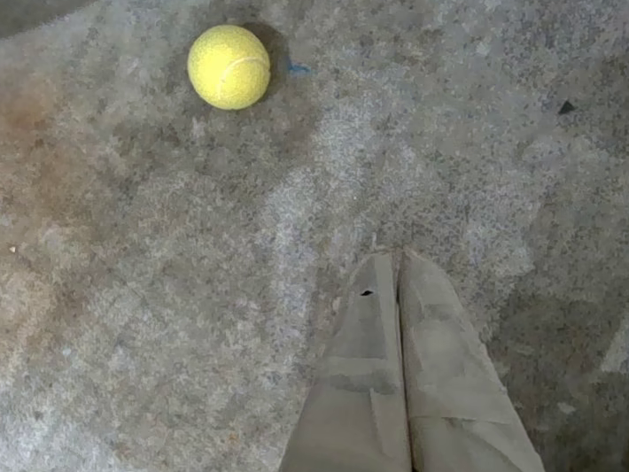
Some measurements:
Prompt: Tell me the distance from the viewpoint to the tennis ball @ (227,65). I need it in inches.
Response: 18 inches

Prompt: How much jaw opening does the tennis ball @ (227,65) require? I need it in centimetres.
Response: 6 centimetres

